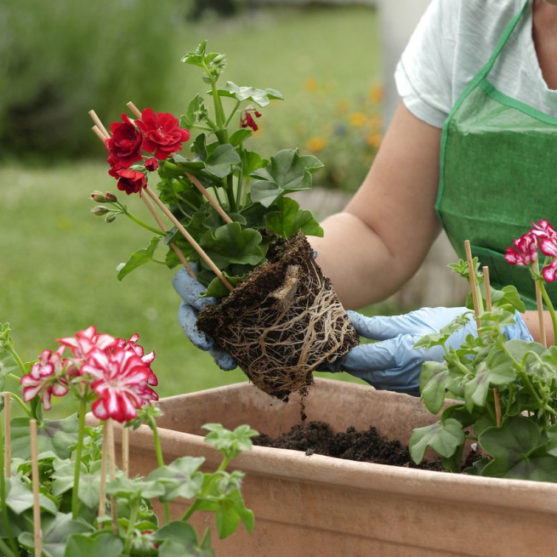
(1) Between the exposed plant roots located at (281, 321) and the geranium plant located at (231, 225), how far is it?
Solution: 0.3ft
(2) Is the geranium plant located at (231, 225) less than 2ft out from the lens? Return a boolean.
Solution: false
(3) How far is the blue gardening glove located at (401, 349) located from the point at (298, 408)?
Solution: 0.4ft
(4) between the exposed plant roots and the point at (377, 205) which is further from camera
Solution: the point at (377, 205)
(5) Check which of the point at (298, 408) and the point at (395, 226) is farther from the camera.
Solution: the point at (395, 226)
